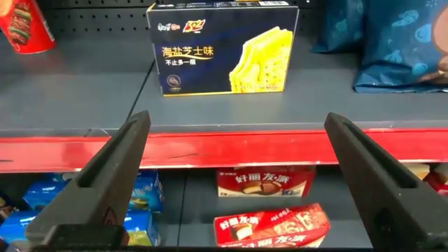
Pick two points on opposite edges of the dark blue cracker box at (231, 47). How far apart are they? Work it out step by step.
Physical size: about 16.6 cm
Endpoints: (154, 50), (292, 46)
Size in pixels = sqrt((292 - 154)^2 + (50 - 46)^2) = 138 px
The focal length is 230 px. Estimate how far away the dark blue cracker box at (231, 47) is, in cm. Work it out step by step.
Depth = focal length * physical size / size in pixels = 230 * 16.6 / 138 = 27.7 cm
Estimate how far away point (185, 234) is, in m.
0.583
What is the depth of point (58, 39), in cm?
48.8
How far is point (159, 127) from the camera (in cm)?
26.5
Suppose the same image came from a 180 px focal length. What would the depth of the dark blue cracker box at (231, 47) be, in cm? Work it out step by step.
Depth = focal length * physical size / size in pixels = 180 * 16.6 / 138 = 21.7 cm
